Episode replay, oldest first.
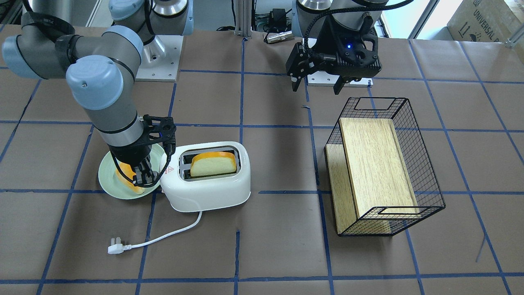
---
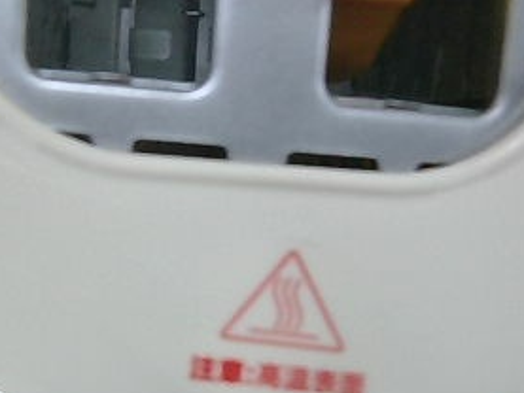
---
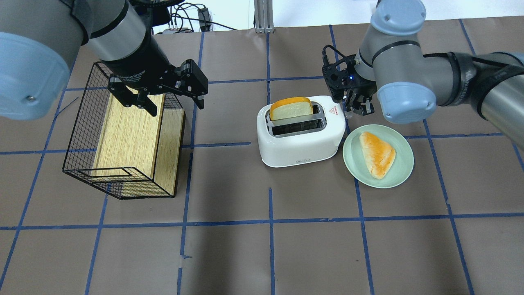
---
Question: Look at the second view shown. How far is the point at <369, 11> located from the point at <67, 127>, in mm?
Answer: Approximately 49 mm.

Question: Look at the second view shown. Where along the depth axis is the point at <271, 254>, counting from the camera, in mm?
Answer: Approximately 122 mm.

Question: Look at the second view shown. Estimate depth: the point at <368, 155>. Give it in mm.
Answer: Approximately 127 mm.

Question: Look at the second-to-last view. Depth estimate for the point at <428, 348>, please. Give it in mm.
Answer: Approximately 126 mm.

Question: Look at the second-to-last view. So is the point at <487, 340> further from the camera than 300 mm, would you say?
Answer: No.

